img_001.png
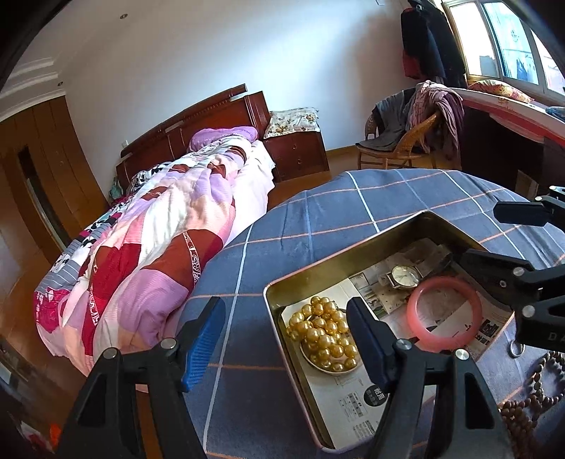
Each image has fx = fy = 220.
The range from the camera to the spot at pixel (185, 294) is 0.443 m.
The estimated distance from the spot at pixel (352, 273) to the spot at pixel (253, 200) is 0.973 m.
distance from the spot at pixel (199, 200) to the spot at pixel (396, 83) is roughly 2.434 m
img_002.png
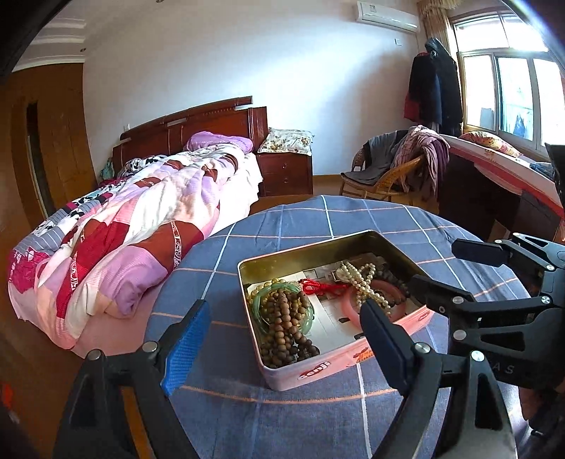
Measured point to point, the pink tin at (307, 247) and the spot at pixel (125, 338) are 0.477 m apart.
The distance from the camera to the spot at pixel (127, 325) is 0.393 m.
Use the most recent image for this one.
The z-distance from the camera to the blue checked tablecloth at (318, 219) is 0.416 m.
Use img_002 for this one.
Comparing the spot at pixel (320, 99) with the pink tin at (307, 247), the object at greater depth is the spot at pixel (320, 99).
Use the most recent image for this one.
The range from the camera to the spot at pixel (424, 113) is 1.496 m.
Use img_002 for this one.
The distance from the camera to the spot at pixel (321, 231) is 0.385 m.
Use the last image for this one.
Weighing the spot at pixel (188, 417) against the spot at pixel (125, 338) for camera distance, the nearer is the spot at pixel (188, 417).
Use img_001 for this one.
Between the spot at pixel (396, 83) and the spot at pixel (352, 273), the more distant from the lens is the spot at pixel (396, 83).
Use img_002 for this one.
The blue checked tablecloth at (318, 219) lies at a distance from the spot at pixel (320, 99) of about 2.177 m.
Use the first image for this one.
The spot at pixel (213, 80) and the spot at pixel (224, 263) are 2.363 m apart.
